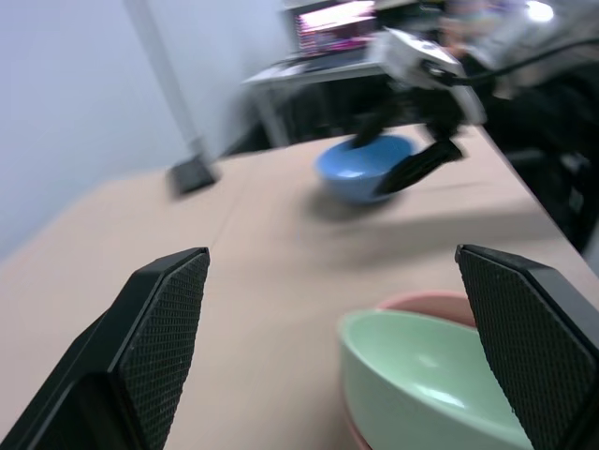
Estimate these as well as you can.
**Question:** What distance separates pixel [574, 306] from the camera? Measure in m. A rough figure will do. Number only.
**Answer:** 0.07

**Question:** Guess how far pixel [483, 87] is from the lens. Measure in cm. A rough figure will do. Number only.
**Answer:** 32

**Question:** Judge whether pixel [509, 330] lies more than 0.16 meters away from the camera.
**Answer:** No.

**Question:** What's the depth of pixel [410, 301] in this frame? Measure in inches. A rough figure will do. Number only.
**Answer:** 10

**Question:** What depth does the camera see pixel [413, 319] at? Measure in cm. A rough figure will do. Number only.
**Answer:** 24

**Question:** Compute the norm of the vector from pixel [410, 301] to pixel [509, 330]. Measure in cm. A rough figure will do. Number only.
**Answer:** 19

